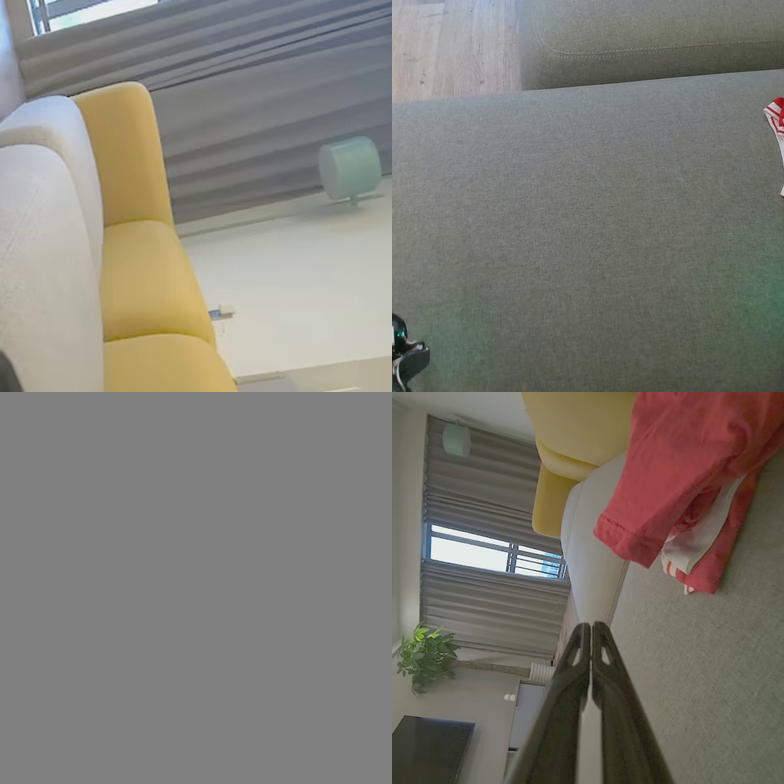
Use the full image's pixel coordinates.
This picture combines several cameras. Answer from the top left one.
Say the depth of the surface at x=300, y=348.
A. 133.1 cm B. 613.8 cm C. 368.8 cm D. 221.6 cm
D. 221.6 cm
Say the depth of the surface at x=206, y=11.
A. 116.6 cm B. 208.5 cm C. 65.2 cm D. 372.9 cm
D. 372.9 cm
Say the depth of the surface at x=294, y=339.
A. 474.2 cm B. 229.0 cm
B. 229.0 cm
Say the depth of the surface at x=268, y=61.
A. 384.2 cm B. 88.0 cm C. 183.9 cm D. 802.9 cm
A. 384.2 cm
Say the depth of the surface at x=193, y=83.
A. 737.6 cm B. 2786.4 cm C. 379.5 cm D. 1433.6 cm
C. 379.5 cm
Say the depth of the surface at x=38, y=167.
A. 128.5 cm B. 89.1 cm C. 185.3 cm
A. 128.5 cm
